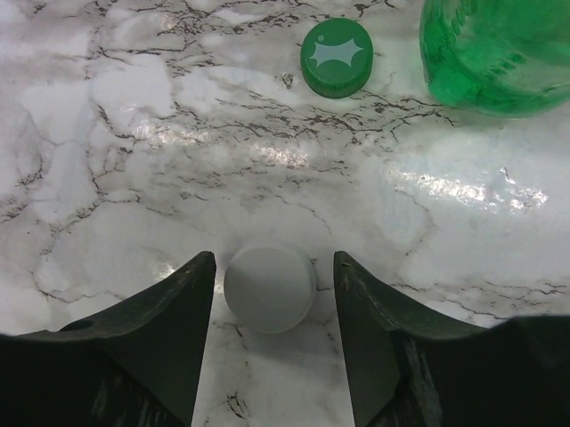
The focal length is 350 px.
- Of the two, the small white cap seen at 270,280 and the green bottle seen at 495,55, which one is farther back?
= small white cap
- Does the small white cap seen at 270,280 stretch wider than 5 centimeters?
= No.
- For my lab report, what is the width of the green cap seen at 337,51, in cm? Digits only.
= 2.9
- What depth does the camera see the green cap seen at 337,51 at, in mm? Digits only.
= 137
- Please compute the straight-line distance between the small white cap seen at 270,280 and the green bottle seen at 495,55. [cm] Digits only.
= 10.7
